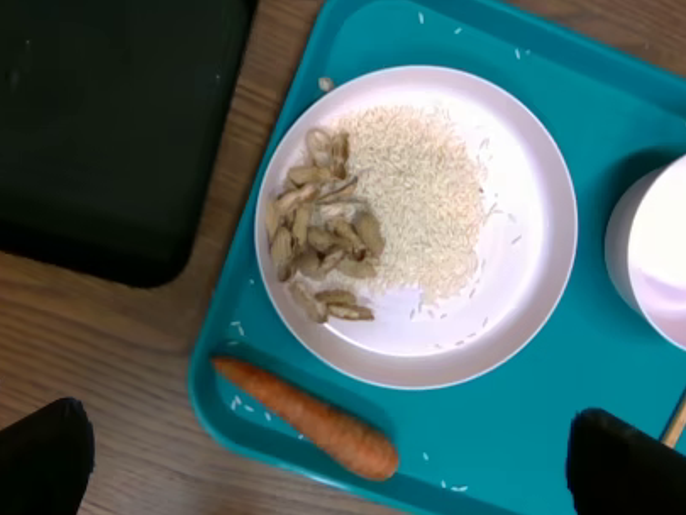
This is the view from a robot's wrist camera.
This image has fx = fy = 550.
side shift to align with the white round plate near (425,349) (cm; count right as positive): 6
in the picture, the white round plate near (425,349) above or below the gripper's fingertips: above
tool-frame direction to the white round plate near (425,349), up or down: down
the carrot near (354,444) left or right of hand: right
